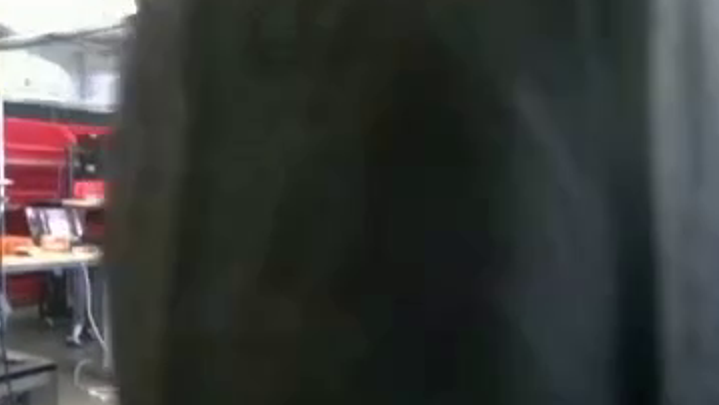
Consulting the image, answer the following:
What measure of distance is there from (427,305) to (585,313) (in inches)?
0.59

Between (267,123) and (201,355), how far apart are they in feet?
0.075

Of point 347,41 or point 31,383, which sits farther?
point 31,383

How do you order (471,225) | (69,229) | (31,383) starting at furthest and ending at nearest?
(69,229), (31,383), (471,225)

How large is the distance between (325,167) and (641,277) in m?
0.032

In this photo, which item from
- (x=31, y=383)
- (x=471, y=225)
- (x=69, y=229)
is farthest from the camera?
(x=69, y=229)

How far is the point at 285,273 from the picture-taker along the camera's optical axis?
6.2 centimetres

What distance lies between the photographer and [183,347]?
0.062 meters

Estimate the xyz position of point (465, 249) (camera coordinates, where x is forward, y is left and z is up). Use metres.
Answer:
(0.060, -0.010, -0.004)

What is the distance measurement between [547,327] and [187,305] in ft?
0.112

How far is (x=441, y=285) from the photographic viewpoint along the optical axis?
60mm

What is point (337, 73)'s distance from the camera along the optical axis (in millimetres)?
61

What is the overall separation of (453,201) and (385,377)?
0.058 feet

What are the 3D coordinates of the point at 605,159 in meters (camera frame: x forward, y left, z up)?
(0.060, -0.023, 0.004)

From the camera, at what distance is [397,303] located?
6.0cm

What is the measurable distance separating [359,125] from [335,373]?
0.023m

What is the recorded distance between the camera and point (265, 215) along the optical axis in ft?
0.205

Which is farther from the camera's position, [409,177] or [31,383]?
[31,383]

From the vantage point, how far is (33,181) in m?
4.007

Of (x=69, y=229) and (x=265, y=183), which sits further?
(x=69, y=229)

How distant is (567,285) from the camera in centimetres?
5.9

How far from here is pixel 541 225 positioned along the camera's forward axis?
0.059 m

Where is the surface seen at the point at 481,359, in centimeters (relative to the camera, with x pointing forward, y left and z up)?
(5.9, -1.1, -1.5)
